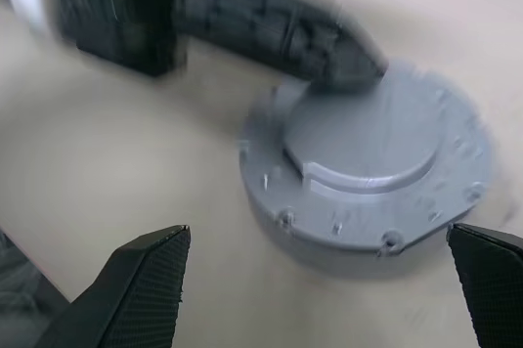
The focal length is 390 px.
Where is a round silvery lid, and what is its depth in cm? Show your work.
Position in the image: (368, 170)
Endpoints: (246, 187), (486, 139)
Apparent span = sqrt((486 - 246)^2 + (187 - 139)^2) = 245 px
Actual span ≈ 9.1 cm
Depth = focal length * actual span / apparent span = 390 * 9.1 / 245 = 14.5 cm
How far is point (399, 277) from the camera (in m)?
0.15
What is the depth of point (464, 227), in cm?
9.6
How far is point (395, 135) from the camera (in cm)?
14.3
